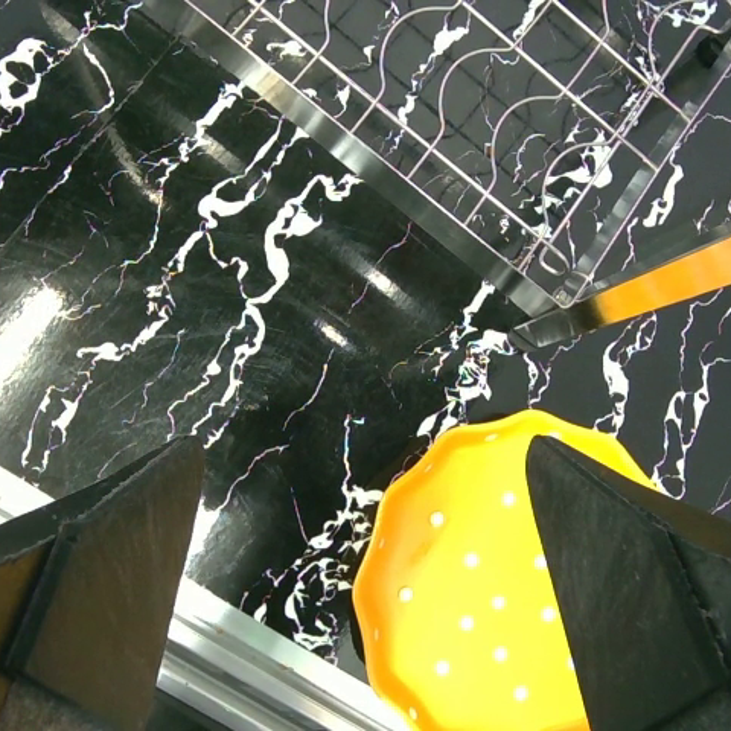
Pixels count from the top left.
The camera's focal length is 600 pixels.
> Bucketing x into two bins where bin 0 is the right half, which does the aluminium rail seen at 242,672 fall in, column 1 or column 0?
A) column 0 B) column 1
B) column 1
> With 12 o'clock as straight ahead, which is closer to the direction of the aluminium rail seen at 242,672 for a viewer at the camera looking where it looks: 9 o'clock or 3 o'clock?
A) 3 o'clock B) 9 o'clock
B) 9 o'clock
